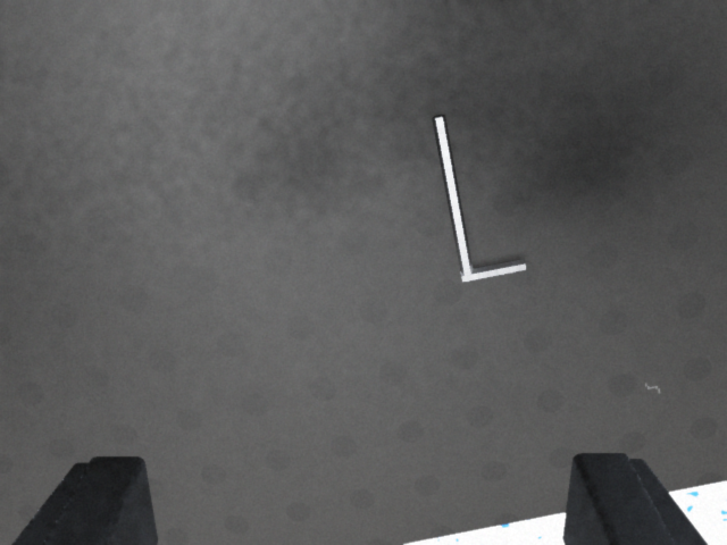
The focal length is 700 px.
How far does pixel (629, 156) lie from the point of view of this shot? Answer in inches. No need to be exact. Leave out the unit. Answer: 8
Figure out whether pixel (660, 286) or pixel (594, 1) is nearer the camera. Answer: pixel (594, 1)
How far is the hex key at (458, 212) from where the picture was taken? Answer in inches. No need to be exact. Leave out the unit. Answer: 8
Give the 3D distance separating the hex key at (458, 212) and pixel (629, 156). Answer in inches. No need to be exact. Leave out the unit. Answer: 2
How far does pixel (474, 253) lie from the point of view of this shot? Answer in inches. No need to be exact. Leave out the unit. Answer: 8
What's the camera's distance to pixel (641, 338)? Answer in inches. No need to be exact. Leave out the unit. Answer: 9
